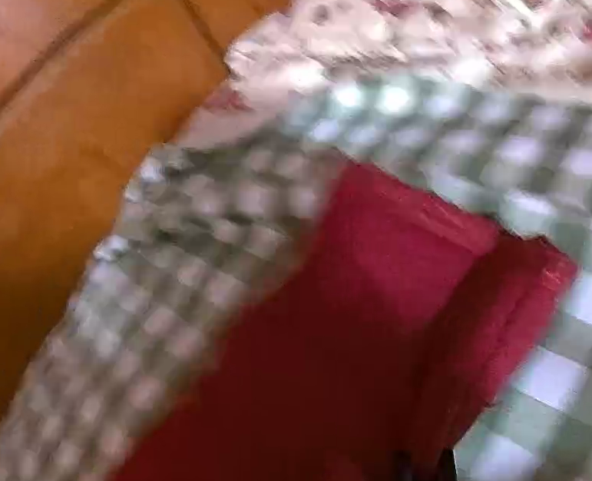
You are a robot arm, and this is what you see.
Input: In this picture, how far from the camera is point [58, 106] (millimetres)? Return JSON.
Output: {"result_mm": 336}
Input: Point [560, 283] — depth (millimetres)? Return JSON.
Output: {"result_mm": 123}
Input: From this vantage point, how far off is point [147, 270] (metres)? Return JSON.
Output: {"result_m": 0.277}
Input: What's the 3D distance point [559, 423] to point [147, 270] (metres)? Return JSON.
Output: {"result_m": 0.236}
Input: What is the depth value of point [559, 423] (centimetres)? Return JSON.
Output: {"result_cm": 10.5}
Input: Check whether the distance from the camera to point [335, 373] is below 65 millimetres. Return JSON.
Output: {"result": false}
